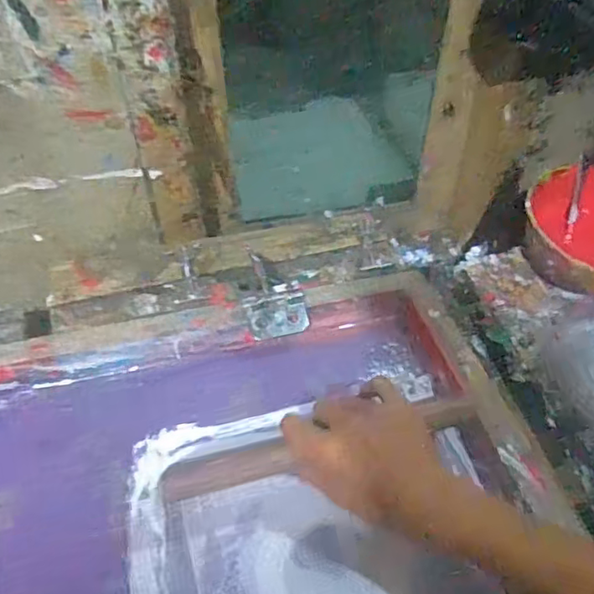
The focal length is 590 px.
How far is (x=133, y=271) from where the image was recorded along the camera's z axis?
0.73 metres

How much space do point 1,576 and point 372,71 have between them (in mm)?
726

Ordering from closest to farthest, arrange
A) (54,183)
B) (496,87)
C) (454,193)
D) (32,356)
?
(32,356), (54,183), (496,87), (454,193)

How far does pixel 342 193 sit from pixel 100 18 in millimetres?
465

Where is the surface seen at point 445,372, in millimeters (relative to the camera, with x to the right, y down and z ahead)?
(144, 73, 553)

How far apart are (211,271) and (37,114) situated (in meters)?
0.23

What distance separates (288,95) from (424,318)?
18.32 inches

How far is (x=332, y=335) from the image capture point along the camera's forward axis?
61.3 centimetres

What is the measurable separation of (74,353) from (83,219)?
0.604 feet

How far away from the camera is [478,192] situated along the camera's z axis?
0.85m

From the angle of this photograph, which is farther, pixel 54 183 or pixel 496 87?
pixel 496 87

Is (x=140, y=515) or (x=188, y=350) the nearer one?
(x=140, y=515)

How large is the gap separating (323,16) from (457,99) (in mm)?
216

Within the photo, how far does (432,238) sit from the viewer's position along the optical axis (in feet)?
3.02

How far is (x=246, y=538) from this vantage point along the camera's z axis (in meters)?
0.48

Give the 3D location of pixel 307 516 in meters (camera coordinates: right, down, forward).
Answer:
(0.010, 0.183, 0.483)

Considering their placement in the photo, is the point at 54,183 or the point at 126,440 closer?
the point at 126,440

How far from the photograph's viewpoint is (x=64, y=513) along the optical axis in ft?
1.64

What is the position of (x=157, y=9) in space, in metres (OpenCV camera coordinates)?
(-0.124, -0.260, 0.572)

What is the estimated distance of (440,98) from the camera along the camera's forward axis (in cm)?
80.4

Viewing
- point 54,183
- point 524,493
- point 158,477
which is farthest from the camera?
point 54,183

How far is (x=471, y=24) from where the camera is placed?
73.1cm

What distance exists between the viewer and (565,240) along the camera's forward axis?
2.311ft
